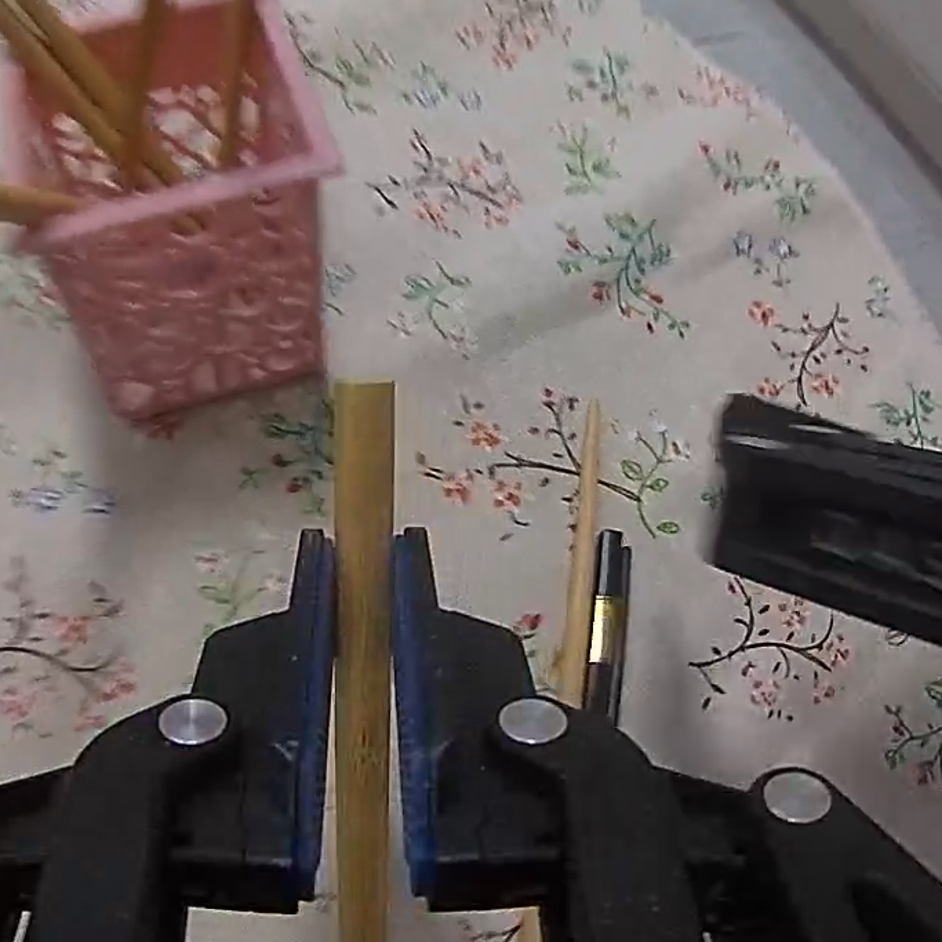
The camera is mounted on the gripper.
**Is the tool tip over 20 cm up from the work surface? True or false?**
false

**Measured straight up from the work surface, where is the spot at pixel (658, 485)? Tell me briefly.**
It's 0.0 cm up.

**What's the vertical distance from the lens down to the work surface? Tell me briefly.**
The camera is at 23.7 cm.

